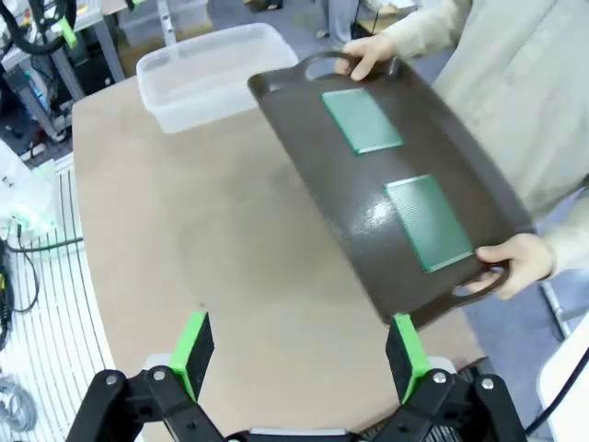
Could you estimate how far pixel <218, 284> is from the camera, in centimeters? The depth is 53.6 centimeters.
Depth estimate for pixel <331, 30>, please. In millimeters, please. 1970 millimeters, roughly.
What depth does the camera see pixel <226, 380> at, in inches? The camera is 18.7 inches from pixel <226, 380>.
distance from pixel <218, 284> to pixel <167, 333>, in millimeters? That's roughly 119 millimeters.
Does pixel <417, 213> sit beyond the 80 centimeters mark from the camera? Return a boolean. false
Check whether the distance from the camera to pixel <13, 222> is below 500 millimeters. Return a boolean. false
